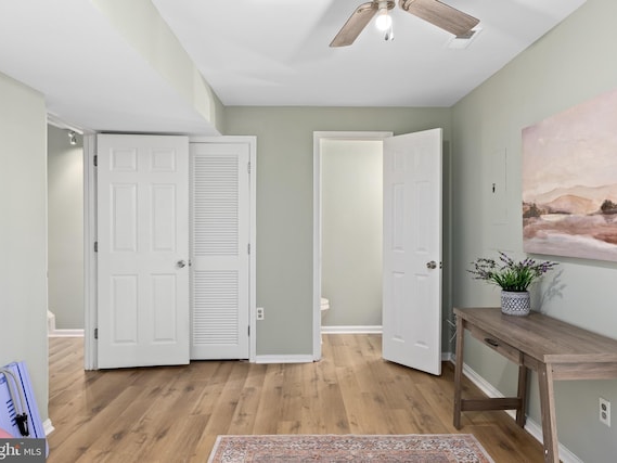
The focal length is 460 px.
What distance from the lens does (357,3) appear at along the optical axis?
2304mm

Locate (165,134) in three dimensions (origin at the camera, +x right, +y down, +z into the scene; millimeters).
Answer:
(-1290, -871, 4187)

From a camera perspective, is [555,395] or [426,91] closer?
[555,395]

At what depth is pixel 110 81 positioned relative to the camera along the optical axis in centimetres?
259

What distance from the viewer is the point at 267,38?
2.76m

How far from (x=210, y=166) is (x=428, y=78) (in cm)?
208

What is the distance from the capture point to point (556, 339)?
208cm

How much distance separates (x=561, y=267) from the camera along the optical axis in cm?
252

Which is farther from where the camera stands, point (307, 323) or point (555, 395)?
point (307, 323)

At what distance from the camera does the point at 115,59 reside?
2.22 metres

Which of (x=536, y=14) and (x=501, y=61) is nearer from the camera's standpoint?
(x=536, y=14)

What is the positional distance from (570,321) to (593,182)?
0.75 metres

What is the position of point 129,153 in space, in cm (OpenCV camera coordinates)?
(-157, -69, 408)

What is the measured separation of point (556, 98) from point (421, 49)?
2.84 feet

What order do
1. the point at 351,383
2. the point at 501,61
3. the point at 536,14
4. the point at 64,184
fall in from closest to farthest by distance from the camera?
the point at 536,14
the point at 501,61
the point at 351,383
the point at 64,184

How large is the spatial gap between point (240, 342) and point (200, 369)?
0.44 m

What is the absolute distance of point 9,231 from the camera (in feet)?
8.27

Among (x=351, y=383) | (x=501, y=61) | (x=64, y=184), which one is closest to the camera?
(x=501, y=61)

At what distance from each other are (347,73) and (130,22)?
68.7 inches

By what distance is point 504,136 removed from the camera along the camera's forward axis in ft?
10.5

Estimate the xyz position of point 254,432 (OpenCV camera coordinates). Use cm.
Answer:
(-34, 125, 287)

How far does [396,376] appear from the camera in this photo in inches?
154

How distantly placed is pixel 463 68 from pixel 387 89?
68cm
